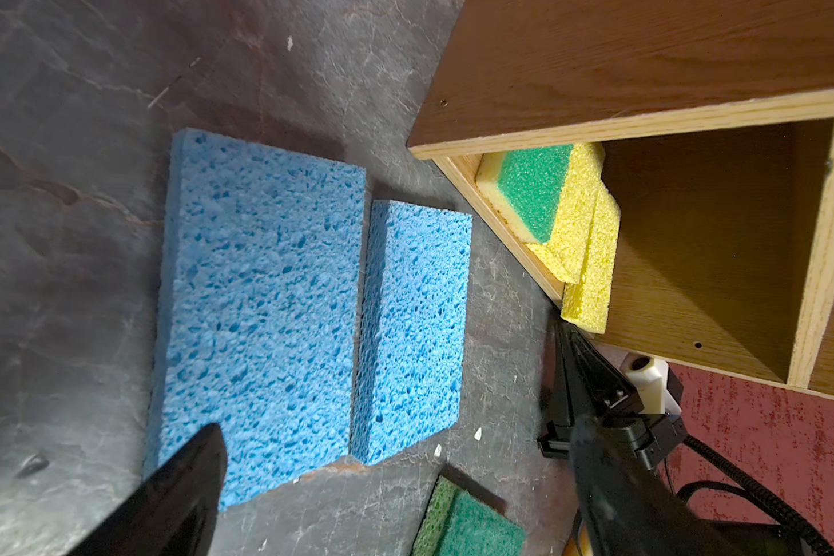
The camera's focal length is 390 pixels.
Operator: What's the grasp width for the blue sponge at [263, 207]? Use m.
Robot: About 0.076 m, judging by the image.
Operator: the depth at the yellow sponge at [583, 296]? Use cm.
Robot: It's roughly 33.2 cm from the lens.
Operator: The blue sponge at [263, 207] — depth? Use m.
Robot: I'd say 0.140 m.
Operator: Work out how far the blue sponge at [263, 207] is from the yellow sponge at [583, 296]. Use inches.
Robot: Looks like 11.4 in.
